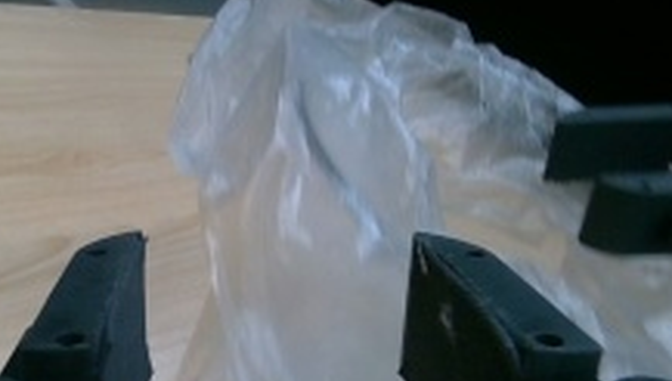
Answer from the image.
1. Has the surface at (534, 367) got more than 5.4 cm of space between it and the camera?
Yep
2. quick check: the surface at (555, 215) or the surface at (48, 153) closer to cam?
The surface at (555, 215)
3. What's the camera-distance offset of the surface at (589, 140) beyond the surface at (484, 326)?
About 15.1 cm
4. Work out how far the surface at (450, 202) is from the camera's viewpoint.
About 23.8 cm
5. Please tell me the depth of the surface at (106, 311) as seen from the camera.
About 7.5 cm
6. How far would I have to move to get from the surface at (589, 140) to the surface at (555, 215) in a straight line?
About 2.6 cm
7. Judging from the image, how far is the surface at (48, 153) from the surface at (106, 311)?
About 31.0 cm
